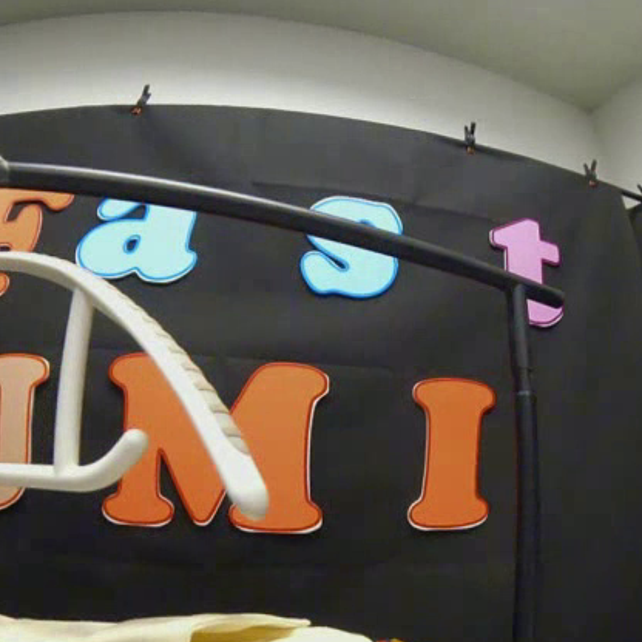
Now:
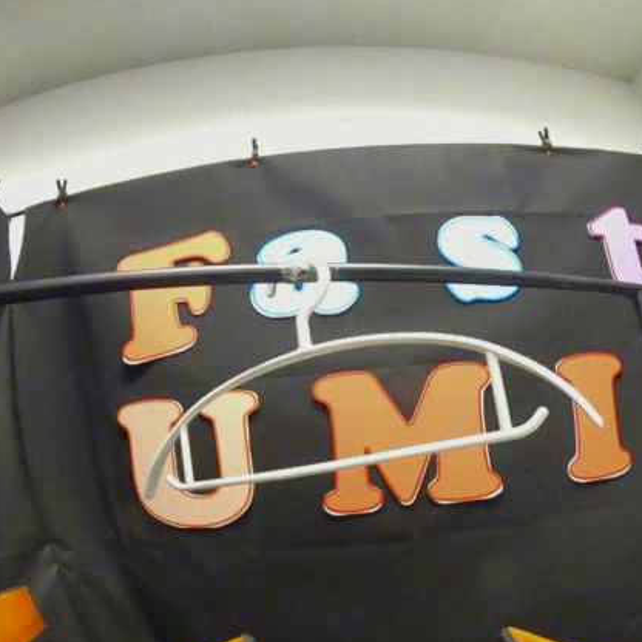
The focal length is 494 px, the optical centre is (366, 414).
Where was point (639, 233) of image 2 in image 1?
[549, 253]
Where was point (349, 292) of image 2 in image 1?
[185, 260]
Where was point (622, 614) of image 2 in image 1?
out of view
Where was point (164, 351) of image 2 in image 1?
out of view
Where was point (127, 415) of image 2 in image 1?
out of view
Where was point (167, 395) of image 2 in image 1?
out of view
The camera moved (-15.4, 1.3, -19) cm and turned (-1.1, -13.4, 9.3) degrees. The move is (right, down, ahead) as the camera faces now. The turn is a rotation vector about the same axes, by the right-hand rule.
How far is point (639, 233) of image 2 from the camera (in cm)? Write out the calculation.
In image 1: (549, 253)
Lens distortion: too large to triangulate
Depth ≈ 124.0 cm
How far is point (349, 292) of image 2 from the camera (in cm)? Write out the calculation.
In image 1: (185, 260)
Lens distortion: too large to triangulate
Depth ≈ 112.8 cm
